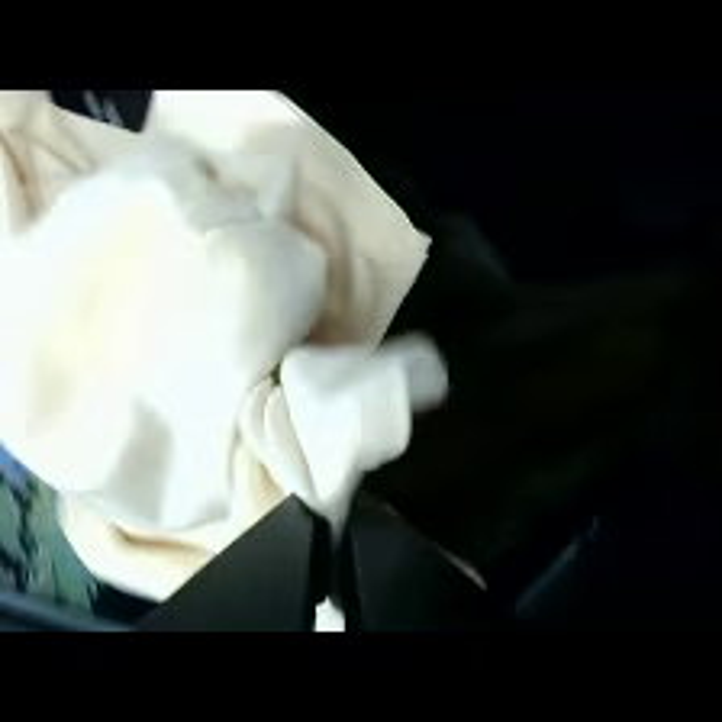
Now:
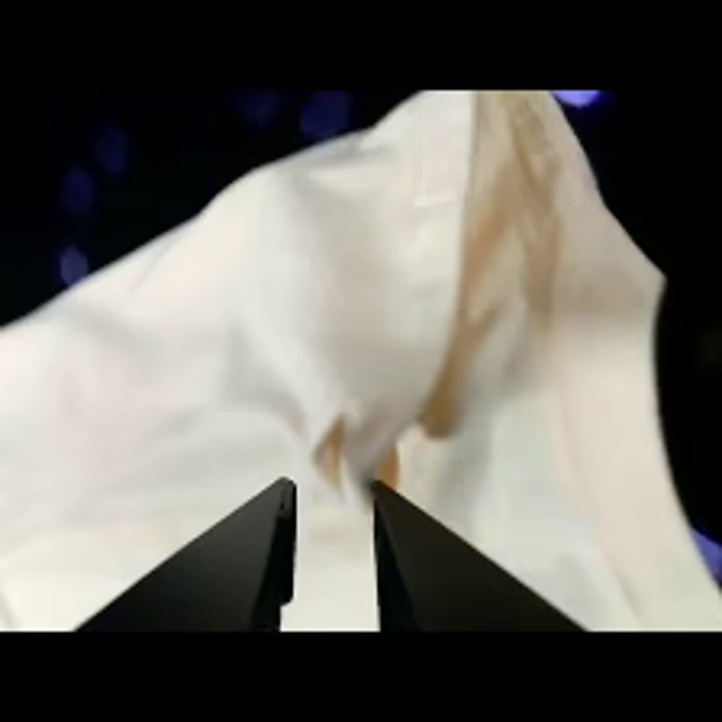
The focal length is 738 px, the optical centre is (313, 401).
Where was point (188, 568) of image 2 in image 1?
on the gripper
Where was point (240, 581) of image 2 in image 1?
on the gripper
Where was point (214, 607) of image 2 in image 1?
on the gripper
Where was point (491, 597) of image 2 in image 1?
on the gripper
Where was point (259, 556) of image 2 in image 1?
on the gripper
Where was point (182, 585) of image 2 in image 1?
on the gripper
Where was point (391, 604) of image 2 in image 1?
on the gripper
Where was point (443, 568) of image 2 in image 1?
on the gripper
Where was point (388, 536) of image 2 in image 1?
on the gripper
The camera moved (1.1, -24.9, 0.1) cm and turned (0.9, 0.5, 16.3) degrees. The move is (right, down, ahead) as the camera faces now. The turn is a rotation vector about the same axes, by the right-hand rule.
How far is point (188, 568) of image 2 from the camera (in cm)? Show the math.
In image 1: it moves with the camera, so can't triangulate
Estimated depth ≈ 11.4 cm
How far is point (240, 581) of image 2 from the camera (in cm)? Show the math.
In image 1: it moves with the camera, so can't triangulate
Estimated depth ≈ 11.1 cm
